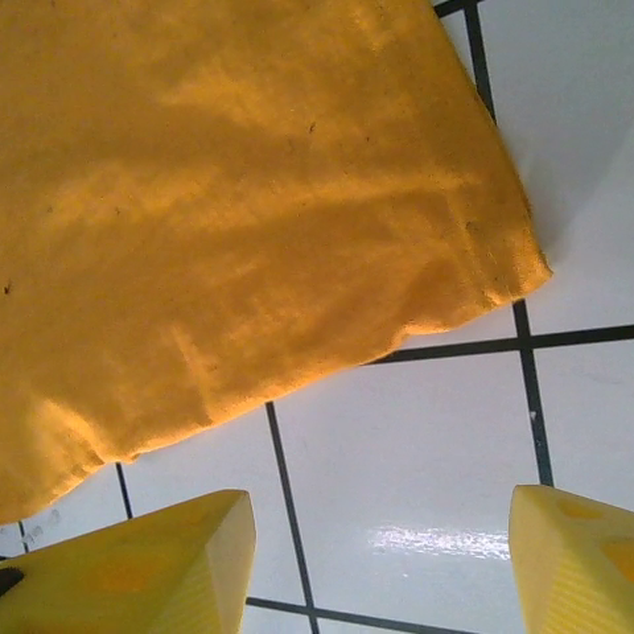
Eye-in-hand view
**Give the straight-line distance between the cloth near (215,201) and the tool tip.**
Around 14.2 cm.

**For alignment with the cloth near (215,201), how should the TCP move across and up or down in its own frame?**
Left: 6.0 cm, up: 2.6 cm.

